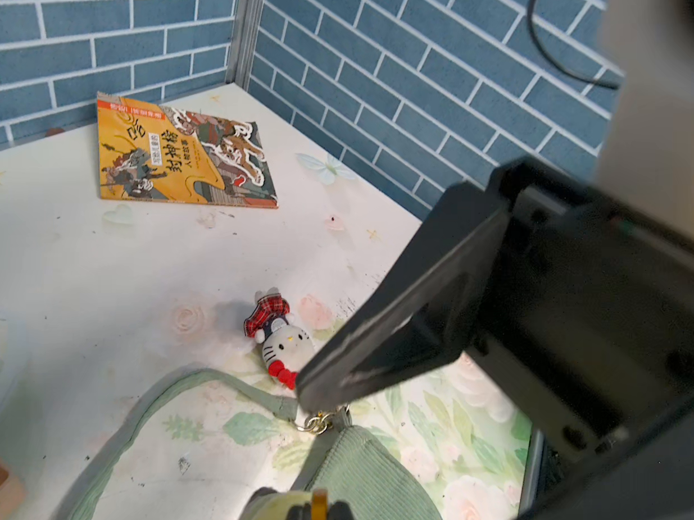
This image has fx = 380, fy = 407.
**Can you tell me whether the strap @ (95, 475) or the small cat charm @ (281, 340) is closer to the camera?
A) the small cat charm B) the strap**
B) the strap

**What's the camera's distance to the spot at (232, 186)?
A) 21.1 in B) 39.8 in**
A) 21.1 in

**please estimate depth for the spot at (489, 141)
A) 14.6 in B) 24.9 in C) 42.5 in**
B) 24.9 in

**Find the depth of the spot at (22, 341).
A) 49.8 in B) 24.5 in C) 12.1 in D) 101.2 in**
C) 12.1 in

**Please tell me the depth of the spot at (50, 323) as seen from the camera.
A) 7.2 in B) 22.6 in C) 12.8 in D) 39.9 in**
C) 12.8 in

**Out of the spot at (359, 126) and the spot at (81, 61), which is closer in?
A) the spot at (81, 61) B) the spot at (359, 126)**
A) the spot at (81, 61)

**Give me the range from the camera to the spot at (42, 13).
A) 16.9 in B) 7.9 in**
A) 16.9 in

